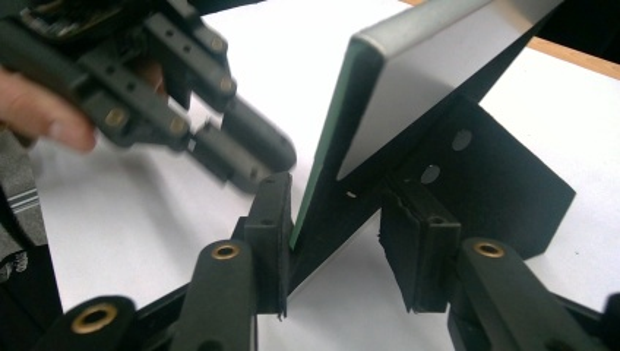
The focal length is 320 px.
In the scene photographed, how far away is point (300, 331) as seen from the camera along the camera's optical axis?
6.32 inches

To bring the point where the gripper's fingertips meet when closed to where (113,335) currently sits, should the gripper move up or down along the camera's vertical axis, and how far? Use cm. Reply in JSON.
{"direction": "down", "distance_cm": 1.9}

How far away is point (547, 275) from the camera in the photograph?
182mm

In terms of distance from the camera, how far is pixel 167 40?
148 millimetres

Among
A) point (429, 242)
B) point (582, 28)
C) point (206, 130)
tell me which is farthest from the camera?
point (582, 28)

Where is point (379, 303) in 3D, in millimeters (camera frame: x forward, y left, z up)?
(170, -38, -69)

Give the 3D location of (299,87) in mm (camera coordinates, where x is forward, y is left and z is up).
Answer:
(319, 10, 88)

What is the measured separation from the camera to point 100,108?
13.5 cm

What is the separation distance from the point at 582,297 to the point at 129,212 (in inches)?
10.83

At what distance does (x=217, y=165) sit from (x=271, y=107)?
0.151 meters

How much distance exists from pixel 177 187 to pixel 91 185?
0.063 metres

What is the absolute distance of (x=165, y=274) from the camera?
0.594ft

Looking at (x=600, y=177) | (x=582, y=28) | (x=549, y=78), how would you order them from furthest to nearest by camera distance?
(x=582, y=28) → (x=549, y=78) → (x=600, y=177)

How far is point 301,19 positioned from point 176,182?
31.0 centimetres

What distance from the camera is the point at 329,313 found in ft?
0.547

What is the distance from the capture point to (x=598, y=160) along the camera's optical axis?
248 millimetres

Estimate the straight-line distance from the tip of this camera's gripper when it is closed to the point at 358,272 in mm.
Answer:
88

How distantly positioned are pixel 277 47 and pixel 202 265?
13.99 inches

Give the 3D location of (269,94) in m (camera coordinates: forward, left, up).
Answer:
(0.309, 0.038, 0.078)

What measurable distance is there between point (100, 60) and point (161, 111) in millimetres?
32

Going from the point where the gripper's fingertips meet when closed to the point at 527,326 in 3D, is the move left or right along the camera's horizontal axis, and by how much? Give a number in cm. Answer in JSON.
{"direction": "right", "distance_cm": 2.5}

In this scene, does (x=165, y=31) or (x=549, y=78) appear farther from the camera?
(x=549, y=78)

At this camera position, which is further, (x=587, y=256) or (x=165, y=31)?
(x=587, y=256)

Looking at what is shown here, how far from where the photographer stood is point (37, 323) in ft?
0.777

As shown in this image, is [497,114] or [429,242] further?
[497,114]

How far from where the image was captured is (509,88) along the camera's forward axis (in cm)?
31.9

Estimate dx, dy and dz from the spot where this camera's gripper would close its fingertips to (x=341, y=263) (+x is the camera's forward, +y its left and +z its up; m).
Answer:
(0.074, -0.010, -0.046)
